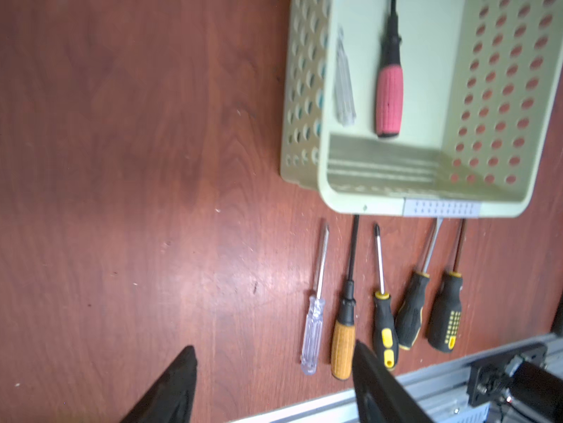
closer_to_gripper the pink-handled screwdriver at pixel column 391, row 77 or the pale green perforated plastic bin at pixel column 482, row 50 = the pink-handled screwdriver
the black-and-yellow rubber-handled screwdriver at pixel column 409, row 314 distance from fingertips = 23.6 centimeters
